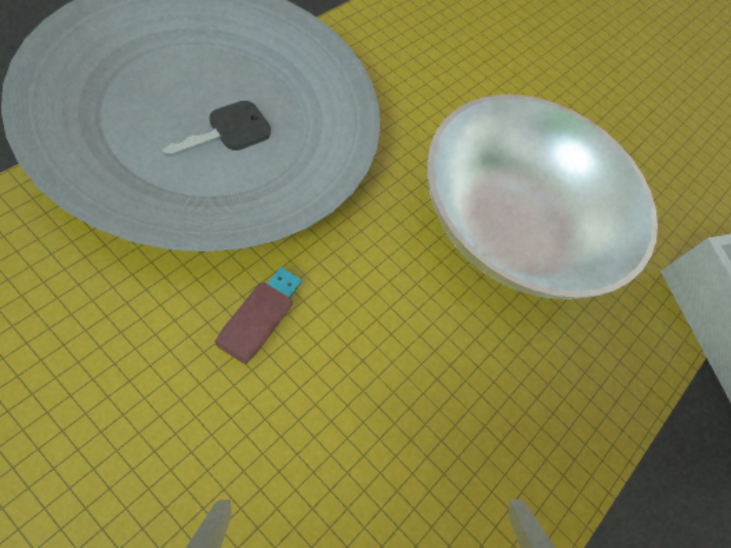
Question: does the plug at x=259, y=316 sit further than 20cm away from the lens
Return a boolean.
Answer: True

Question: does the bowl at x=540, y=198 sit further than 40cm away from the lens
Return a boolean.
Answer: False

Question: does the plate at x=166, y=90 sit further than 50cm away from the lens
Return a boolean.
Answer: False

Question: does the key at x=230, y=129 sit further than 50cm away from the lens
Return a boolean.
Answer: False

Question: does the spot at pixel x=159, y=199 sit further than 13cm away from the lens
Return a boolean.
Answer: True

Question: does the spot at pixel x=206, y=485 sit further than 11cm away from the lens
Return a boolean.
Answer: True

